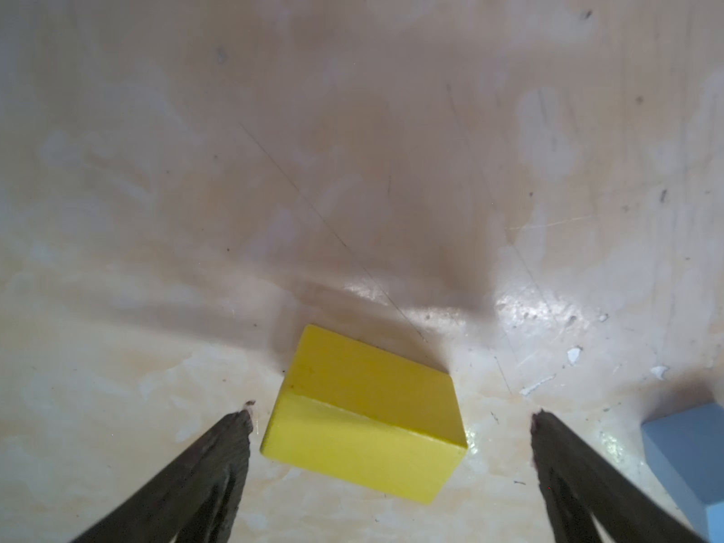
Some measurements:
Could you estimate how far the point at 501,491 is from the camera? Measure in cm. about 14.5 centimetres
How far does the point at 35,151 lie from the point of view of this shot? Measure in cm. about 9.3 centimetres
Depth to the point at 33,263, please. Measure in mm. about 109 millimetres
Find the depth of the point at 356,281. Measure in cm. about 10.3 centimetres
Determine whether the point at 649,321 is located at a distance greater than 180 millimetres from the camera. no
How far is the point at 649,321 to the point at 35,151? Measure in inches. about 8.0 inches
